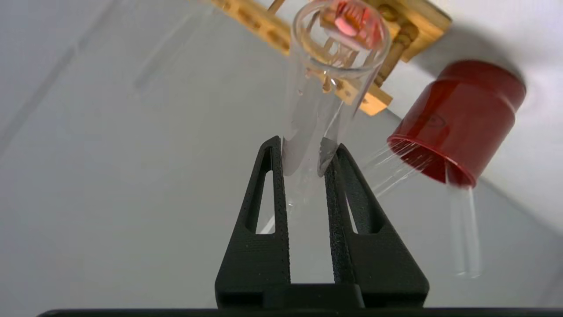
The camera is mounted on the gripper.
> Let me know the depth of pixel (106,152). Report lengths in centimetres. Number only.
43.8
> At which pixel can you see the dark red cup, and how far away, in centimetres?
(461,119), 22.4 cm
> I need to know: is pixel (547,266) nearer the camera than pixel (553,159) is? Reply YES or NO.
NO
